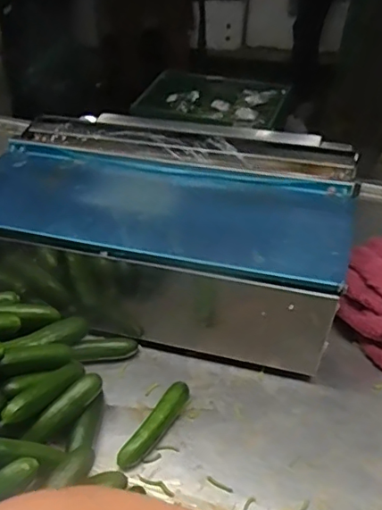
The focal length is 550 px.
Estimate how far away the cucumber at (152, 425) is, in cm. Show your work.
Opposite edges: (187, 385), (120, 469)
Actual span ≈ 13.0 cm
Span in the image = sqrt((187 - 120)^2 + (469 - 385)^2) = 107 px
Distance from the camera = focal length * actual span / span in the image = 550 * 13.0 / 107 = 66.8 cm
